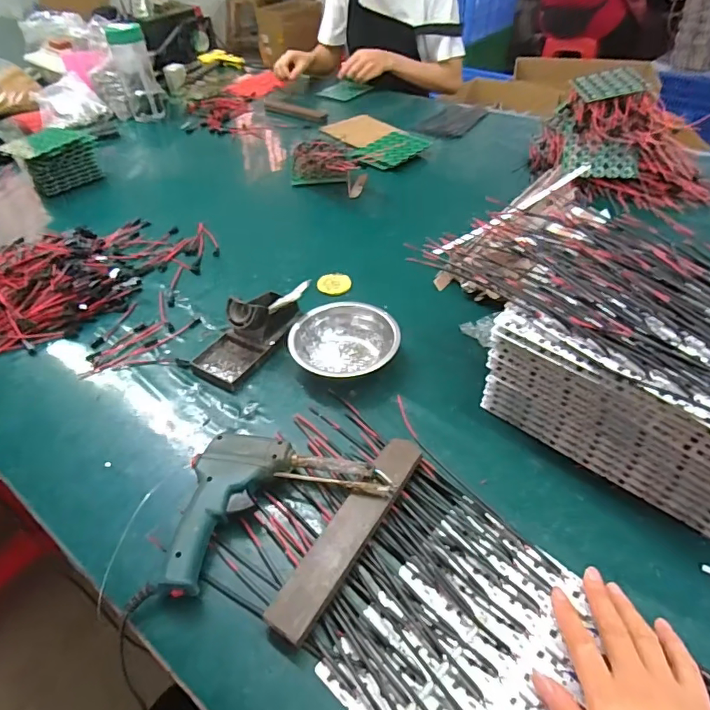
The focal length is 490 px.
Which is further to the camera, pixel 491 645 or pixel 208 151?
pixel 208 151

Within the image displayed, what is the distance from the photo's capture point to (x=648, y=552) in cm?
42.4

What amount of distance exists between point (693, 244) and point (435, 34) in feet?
3.45

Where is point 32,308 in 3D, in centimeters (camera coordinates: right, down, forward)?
(-42.9, -6.2, 65.0)

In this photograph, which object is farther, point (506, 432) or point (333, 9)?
point (333, 9)

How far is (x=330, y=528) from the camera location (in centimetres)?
42.3

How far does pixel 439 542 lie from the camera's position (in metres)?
0.43

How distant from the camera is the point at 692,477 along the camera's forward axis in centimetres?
41.0

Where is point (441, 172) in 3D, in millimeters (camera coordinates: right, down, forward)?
(170, -359, 962)

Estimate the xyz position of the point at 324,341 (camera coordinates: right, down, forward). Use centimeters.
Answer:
(-3.9, -1.7, 61.6)

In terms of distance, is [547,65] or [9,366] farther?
[547,65]

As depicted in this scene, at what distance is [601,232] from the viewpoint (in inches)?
20.72

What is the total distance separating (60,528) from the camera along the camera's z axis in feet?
1.45

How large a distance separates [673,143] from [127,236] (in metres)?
0.92

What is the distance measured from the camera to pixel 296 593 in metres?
0.39

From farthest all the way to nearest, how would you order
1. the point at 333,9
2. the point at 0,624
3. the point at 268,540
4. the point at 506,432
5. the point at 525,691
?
the point at 333,9 → the point at 0,624 → the point at 506,432 → the point at 268,540 → the point at 525,691

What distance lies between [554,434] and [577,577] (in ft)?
0.45

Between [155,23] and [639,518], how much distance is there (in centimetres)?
170.5

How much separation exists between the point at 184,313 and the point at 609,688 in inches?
23.64

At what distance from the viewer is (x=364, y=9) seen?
1.29m

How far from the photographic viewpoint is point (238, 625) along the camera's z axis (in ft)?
1.28

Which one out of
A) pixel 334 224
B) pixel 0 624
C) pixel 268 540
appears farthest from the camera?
pixel 0 624

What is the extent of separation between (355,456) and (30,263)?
0.55m
